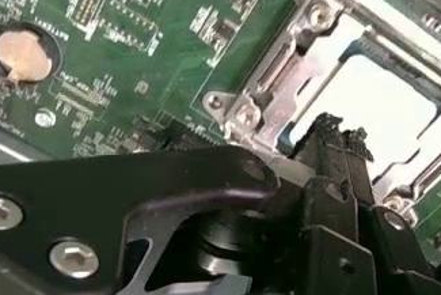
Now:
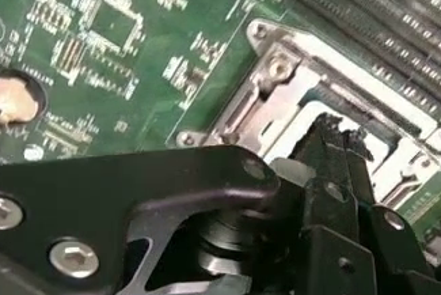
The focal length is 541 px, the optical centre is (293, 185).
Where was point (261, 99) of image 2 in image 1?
[298, 54]
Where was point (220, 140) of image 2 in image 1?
[251, 102]
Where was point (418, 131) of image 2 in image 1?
out of view
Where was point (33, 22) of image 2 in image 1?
out of view
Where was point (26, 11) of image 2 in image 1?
out of view
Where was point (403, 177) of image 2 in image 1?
out of view
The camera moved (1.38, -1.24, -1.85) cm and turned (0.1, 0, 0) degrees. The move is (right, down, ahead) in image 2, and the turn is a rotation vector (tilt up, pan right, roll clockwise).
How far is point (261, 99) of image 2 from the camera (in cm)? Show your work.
In image 1: (298, 54)
Lens distortion: small
Without the rotation = (298, 54) rotated by (-0.1, 0, 0) degrees = (298, 55)
Parallax in y = 55 - 99 = -44 px
Pixels from centre = 55 - 185 = -130 px
Depth = (focal length * move down - pixels from centre * move ahead) / parallax = (541 * (-1.24) - (-130) * (-1.85)) / (-44) = (-670.84 - 240.5) / (-44) = -911.34 / (-44) = 20.7 cm
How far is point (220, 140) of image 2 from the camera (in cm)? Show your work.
In image 1: (251, 102)
Lens distortion: small
Without the rotation = (251, 102) rotated by (-0.1, 0, 0) degrees = (251, 103)
Parallax in y = 103 - 140 = -37 px
Pixels from centre = 103 - 185 = -82 px
Depth = (focal length * move down - pixels from centre * move ahead) / parallax = (541 * (-1.24) - (-82) * (-1.85)) / (-37) = (-670.84 - 151.7) / (-37) = -822.54 / (-37) = 22.2 cm
